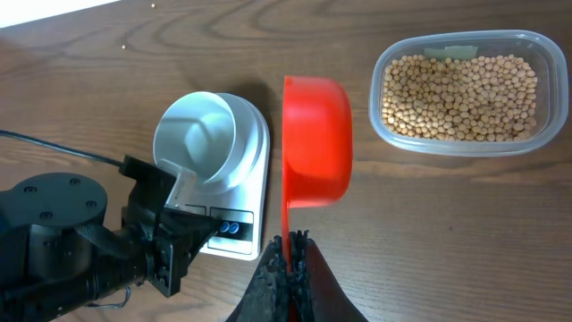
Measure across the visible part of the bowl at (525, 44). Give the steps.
Physical span ≈ 12.2 cm
Edges: (468, 31), (468, 156)
Span in pixels = 156 − 31 = 125 px
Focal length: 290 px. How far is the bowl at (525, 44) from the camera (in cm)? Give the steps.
Depth = focal length × physical span / span in pixels = 290 × 12.2 / 125 = 28.3 cm
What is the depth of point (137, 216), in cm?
29.4
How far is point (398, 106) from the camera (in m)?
0.30
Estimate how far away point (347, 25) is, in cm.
40.4
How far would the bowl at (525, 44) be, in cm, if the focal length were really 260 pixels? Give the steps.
Depth = focal length × physical span / span in pixels = 260 × 12.2 / 125 = 25.4 cm
